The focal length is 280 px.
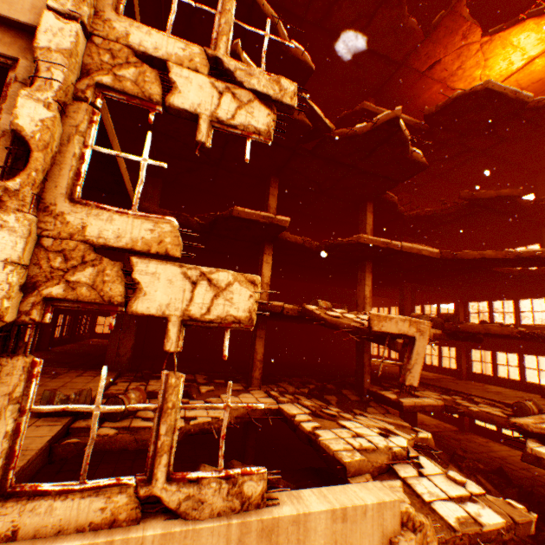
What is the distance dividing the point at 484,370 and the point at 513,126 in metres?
73.9

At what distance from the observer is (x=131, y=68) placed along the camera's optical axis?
366cm

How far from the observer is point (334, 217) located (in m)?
16.0

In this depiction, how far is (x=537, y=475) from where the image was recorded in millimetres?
11794

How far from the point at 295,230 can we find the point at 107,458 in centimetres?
1482

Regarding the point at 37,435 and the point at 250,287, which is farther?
the point at 37,435

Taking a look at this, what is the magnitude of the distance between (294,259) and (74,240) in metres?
11.6

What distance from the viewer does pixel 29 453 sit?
4.28m

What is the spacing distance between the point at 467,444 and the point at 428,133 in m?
16.0

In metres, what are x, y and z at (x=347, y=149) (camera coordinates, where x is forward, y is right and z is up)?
(9.97, 2.71, 4.42)

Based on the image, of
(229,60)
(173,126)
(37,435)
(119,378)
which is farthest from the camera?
(119,378)

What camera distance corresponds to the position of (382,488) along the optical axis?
4008 millimetres

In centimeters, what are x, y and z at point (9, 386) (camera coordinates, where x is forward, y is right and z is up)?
(274, -260, -112)

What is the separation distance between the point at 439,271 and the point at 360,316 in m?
7.62

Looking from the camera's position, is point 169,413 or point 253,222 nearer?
point 169,413

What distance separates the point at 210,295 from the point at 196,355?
49.3 feet

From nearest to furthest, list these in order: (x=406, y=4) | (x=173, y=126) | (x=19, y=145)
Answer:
(x=19, y=145) → (x=173, y=126) → (x=406, y=4)

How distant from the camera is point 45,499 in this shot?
2699mm

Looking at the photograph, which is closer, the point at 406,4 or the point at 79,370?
the point at 79,370

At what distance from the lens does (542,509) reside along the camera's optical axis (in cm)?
791

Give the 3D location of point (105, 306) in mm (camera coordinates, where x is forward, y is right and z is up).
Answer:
(3182, -1917, -388)

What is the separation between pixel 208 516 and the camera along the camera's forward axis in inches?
122

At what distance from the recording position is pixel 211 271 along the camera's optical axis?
3.60 metres
